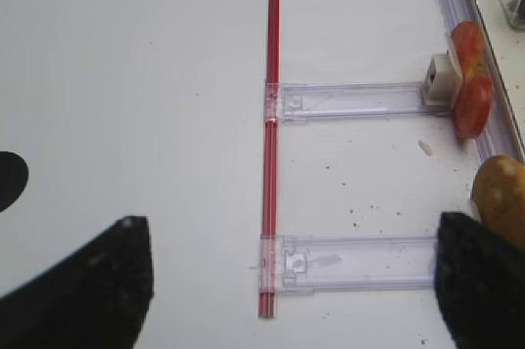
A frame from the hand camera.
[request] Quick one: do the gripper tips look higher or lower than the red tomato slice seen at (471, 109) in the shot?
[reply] lower
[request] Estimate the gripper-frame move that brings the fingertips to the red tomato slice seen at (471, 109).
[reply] right 13.1 cm; down 3.8 cm; forward 22.5 cm
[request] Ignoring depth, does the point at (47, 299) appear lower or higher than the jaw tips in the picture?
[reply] lower
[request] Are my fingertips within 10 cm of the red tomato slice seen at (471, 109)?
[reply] no
